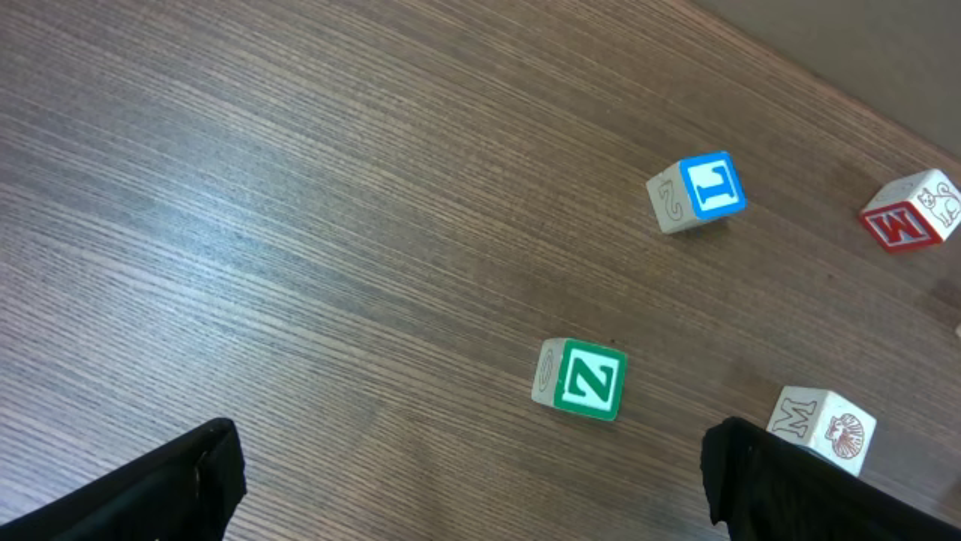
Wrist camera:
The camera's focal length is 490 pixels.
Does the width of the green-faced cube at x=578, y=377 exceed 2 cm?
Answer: Yes
